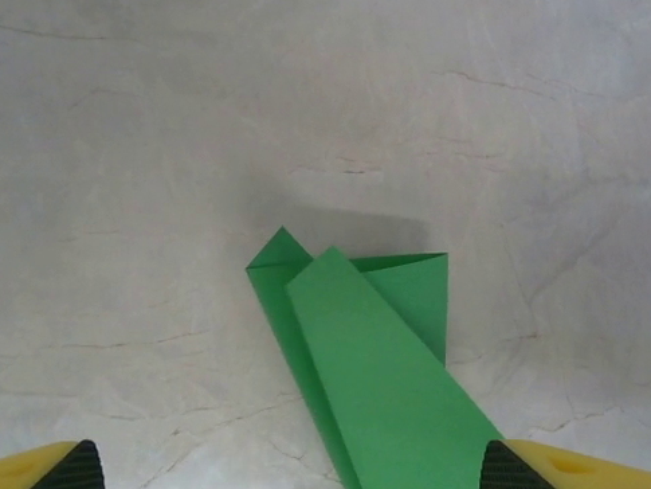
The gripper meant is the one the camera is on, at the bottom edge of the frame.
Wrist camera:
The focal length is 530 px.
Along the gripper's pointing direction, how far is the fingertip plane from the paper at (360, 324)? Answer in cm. 7.2
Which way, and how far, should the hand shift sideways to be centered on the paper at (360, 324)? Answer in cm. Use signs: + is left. -2.3
